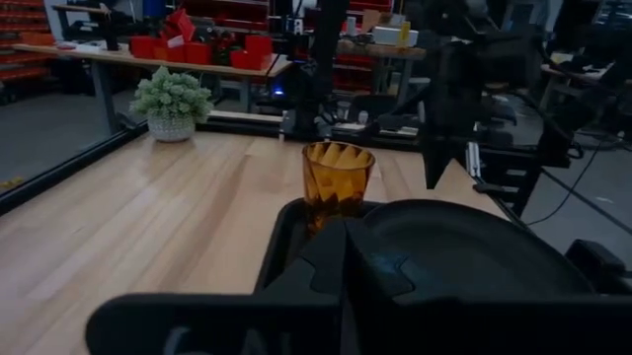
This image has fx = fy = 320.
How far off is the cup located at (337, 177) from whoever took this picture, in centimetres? 38.7 cm
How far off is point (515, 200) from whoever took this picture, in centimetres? 79.7 cm
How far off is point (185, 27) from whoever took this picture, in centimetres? 248.5 cm
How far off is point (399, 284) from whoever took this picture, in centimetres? 6.3 cm
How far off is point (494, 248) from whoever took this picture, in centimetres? 42.7 cm
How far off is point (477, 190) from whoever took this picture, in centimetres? 64.1 cm
